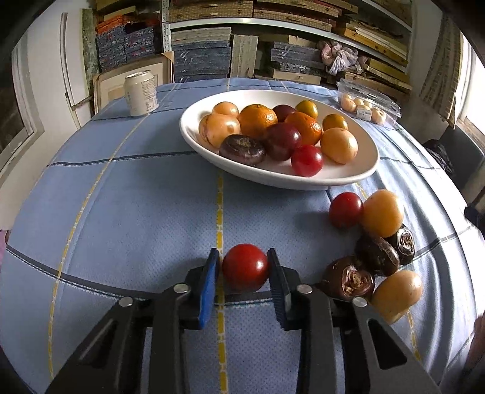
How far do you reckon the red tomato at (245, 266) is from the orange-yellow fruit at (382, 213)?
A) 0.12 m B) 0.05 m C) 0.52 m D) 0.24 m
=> A
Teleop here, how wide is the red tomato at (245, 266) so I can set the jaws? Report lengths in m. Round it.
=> 0.03 m
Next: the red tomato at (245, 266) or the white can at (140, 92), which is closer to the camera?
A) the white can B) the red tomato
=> B
